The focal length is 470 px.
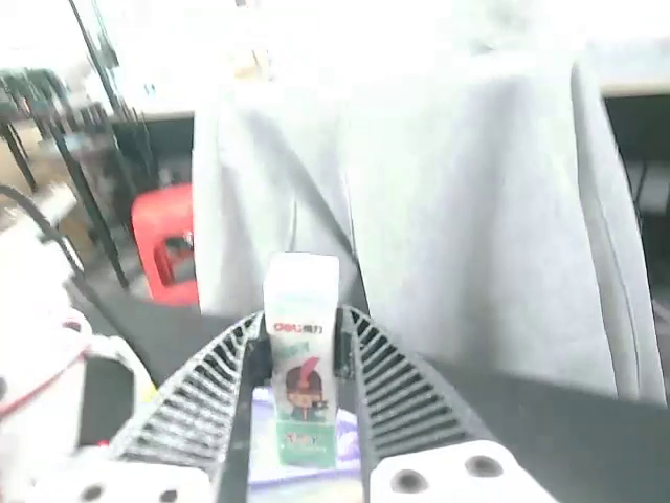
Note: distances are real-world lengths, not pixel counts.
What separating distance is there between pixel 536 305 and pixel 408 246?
0.17 m

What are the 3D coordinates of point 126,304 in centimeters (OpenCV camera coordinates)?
(-28.4, 8.2, 66.8)

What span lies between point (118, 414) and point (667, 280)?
1511 mm

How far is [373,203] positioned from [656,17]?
3.455ft

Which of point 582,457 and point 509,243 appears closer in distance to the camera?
point 582,457

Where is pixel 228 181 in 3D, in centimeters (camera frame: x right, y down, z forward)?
(-13.0, -8.3, 61.7)

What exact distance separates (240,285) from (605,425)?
0.46 m

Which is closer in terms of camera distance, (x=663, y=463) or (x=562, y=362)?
(x=663, y=463)

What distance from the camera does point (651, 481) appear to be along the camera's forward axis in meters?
0.33

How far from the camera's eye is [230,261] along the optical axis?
2.117 feet

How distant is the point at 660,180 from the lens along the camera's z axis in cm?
130.2

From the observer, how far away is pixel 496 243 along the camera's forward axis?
1.766 ft

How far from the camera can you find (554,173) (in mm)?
503

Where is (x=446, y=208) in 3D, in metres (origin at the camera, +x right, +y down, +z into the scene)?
(0.135, -0.043, 0.542)

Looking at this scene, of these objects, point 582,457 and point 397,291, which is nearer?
point 582,457

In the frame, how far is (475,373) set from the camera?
1.434ft

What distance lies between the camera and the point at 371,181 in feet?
1.83

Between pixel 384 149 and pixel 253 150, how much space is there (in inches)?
6.65

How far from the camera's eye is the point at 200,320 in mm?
600

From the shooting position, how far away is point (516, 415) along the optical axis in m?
0.39

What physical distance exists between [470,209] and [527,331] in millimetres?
174
